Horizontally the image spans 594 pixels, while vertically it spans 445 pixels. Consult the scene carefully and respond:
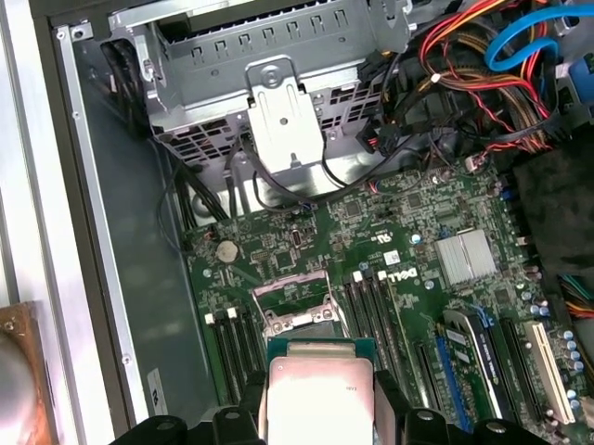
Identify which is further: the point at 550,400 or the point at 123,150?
the point at 550,400

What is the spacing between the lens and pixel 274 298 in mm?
338

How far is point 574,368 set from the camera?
1.056ft

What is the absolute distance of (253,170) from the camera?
1.201 ft

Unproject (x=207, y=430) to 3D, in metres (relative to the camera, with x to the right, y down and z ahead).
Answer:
(-0.026, 0.058, 0.104)

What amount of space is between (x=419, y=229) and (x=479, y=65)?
14.4cm

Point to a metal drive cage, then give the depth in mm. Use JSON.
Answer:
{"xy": [277, 82], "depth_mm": 274}

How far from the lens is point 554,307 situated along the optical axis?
0.319 m

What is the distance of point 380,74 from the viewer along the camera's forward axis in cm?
27.6

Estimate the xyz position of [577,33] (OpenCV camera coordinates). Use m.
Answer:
(0.196, -0.135, 0.254)

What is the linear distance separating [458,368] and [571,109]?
8.55 inches

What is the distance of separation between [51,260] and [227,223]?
0.615 feet

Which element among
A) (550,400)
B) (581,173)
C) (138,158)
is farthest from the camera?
(550,400)

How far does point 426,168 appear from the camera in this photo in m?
0.341

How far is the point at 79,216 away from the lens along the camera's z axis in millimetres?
196

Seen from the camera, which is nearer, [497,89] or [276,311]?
[497,89]

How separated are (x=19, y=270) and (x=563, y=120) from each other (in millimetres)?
506

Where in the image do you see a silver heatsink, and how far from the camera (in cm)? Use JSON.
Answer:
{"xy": [463, 260], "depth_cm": 33.1}

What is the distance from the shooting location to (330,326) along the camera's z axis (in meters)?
0.330

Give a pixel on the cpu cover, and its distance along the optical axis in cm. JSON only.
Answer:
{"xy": [299, 320], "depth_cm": 32.9}
